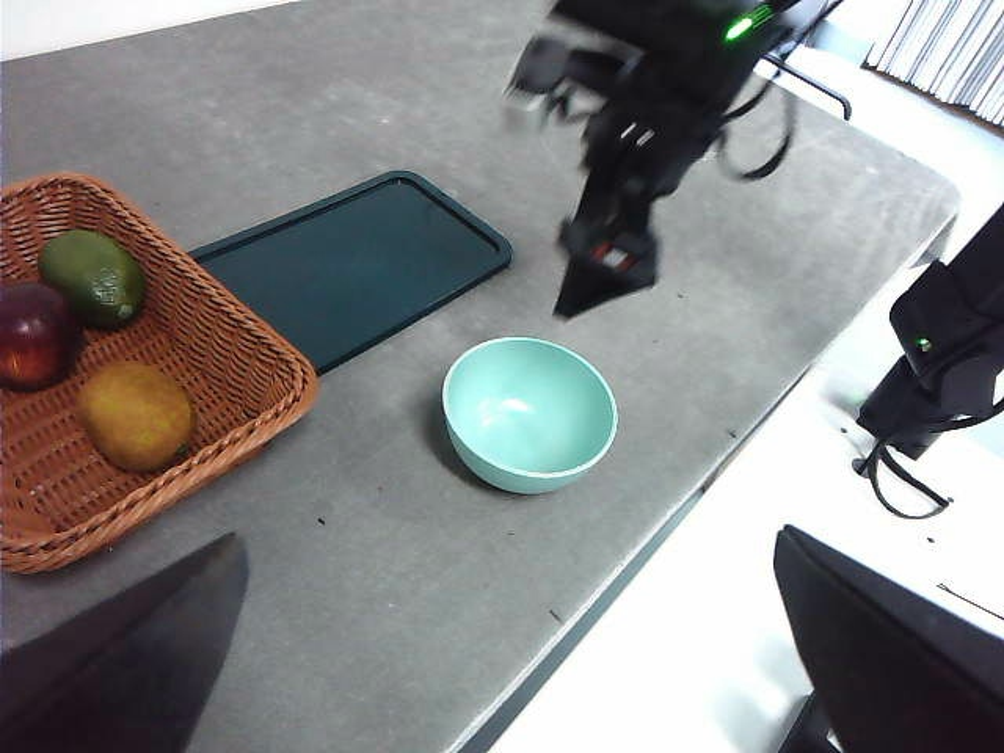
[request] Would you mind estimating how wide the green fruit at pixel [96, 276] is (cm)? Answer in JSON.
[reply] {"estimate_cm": 5.0}
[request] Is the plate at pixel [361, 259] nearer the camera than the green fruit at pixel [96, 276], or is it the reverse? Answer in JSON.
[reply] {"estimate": "green fruit"}
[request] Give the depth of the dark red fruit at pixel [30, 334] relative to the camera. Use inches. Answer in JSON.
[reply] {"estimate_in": 17.2}
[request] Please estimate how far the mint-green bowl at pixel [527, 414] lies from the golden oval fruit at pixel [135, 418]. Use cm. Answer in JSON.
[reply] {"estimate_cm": 25.9}
